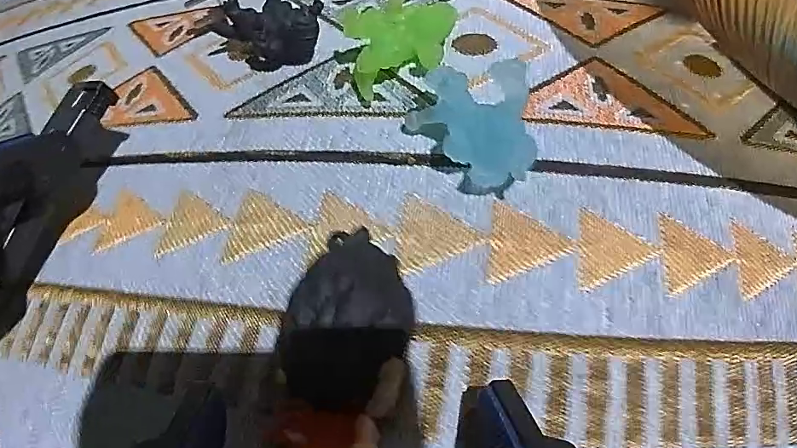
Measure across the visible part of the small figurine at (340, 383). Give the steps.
True span: about 2.6 cm
Edge pixels: (281, 372), (398, 395)
Span in pixels = sqrt((398 - 281)^2 + (395 - 372)^2) = 119 px
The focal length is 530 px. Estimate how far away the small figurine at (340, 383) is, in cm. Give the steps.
Depth = focal length * true span / span in pixels = 530 * 2.6 / 119 = 11.6 cm
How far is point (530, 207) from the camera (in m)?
0.150
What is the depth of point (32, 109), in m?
0.237
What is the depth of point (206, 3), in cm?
25.2
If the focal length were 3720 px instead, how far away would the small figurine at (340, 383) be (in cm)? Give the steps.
Depth = focal length * true span / span in pixels = 3720 * 2.6 / 119 = 81.3 cm
